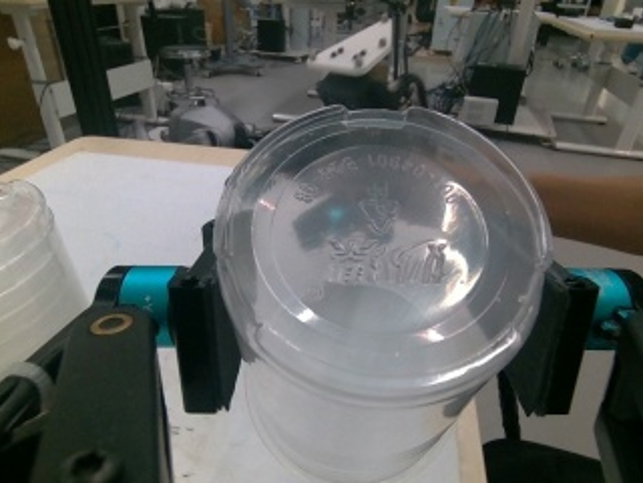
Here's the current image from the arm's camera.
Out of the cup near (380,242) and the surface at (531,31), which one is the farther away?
The surface at (531,31) is further.
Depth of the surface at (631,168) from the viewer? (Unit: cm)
Roughly 250.4 cm from the viewpoint.
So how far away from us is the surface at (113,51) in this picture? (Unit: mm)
The depth is 2596 mm.
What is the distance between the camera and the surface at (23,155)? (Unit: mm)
That's 2212 mm.
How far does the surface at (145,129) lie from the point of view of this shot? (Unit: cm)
Somewhere near 262.6 cm.
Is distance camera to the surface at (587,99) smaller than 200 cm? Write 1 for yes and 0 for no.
0
